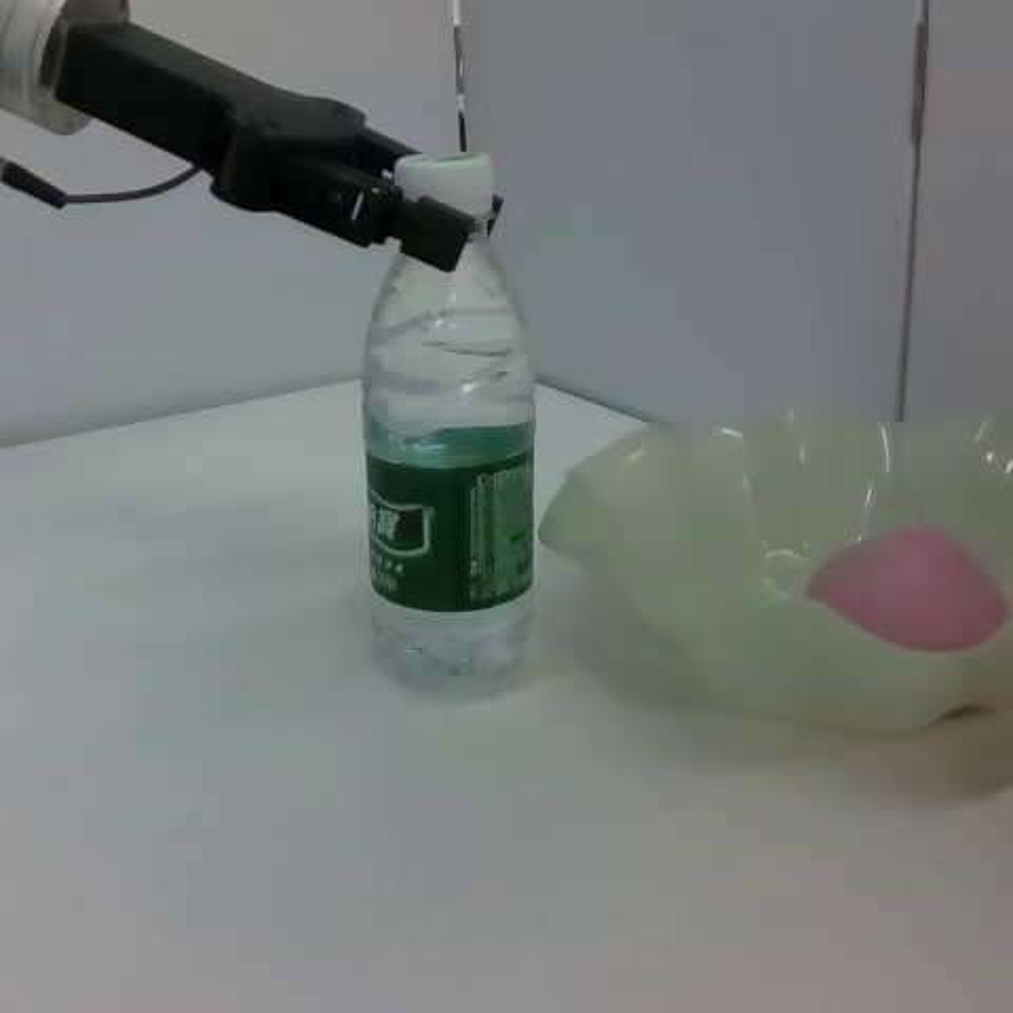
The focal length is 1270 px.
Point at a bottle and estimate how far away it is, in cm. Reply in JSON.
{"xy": [448, 389], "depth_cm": 41.9}
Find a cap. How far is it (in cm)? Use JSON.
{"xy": [461, 180], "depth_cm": 40.6}
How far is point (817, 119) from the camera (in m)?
0.580
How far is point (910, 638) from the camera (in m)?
0.411
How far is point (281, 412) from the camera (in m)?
0.843
